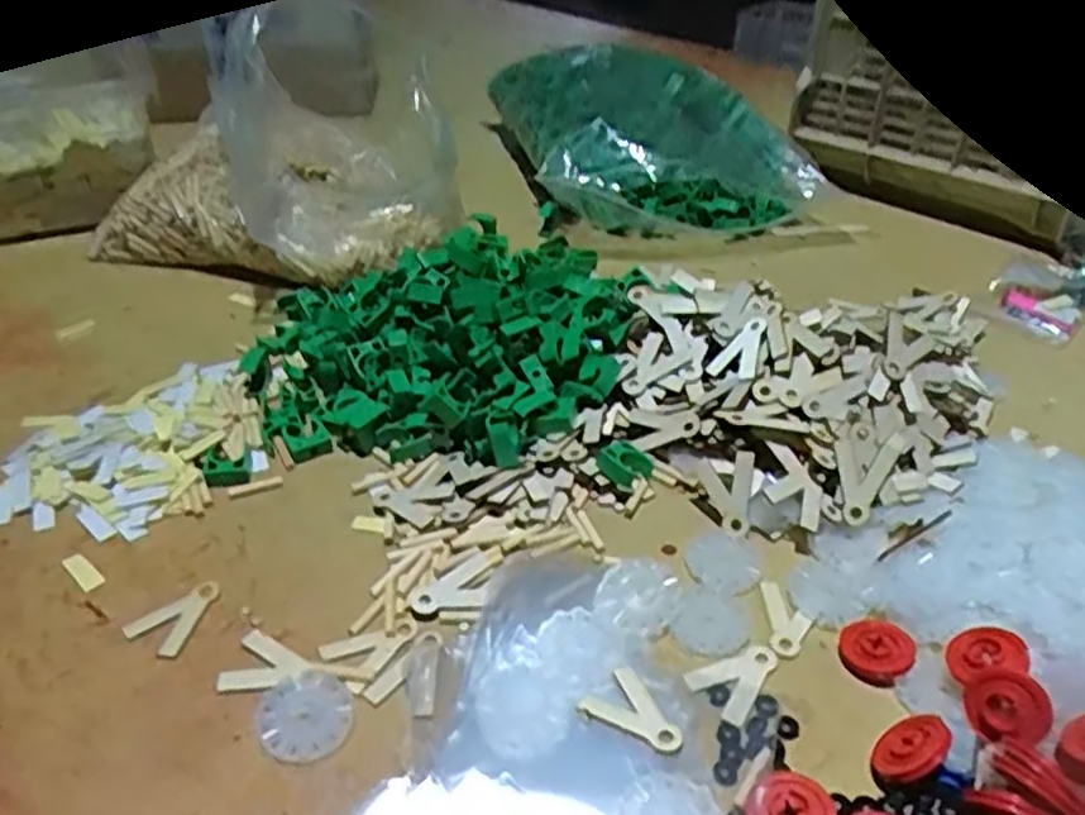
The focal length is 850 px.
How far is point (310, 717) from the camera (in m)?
0.354
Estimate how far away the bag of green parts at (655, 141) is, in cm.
82.4
